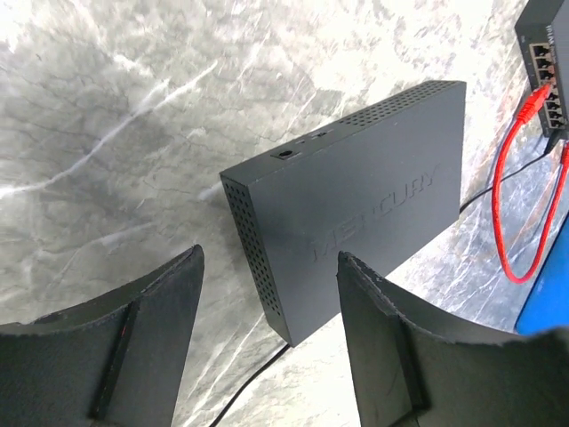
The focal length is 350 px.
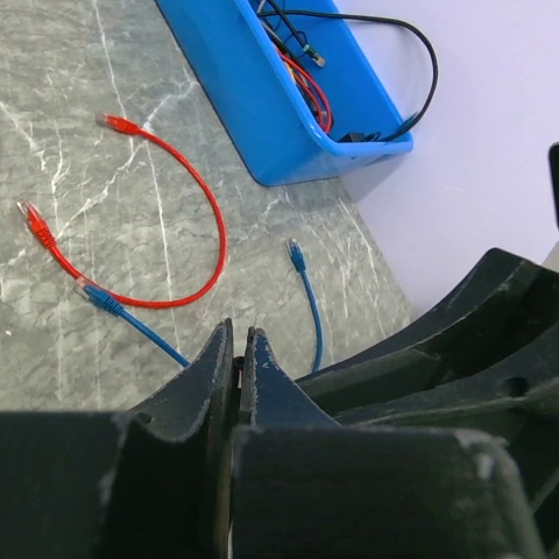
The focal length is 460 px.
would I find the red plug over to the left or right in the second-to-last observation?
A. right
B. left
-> A.
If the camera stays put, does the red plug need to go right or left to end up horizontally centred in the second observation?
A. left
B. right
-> B.
